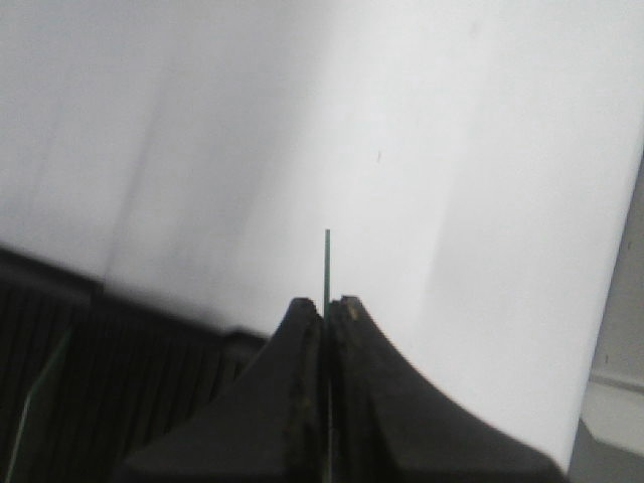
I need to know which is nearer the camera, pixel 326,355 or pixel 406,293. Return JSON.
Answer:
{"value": "pixel 326,355"}
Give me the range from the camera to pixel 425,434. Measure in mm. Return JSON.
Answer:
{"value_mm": 63}
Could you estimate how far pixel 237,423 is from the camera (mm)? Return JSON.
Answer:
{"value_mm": 67}
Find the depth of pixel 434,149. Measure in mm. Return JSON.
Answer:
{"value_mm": 294}
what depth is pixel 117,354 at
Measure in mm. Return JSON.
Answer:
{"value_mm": 265}
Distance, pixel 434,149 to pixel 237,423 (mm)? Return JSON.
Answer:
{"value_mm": 250}
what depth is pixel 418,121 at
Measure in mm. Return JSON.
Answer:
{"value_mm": 296}
